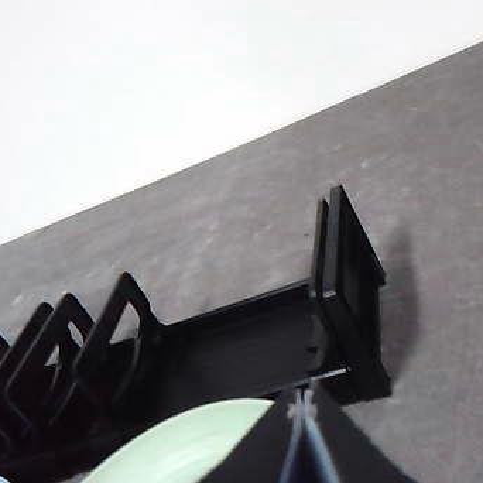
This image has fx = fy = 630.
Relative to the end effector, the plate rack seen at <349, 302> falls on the right.
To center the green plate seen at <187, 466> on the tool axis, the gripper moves 6.3 centimetres to the left and 14.7 centimetres down.
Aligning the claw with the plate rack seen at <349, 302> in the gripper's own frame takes 2.6 centimetres to the right and 6.5 centimetres down.
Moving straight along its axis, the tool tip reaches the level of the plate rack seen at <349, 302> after 20.3 centimetres.
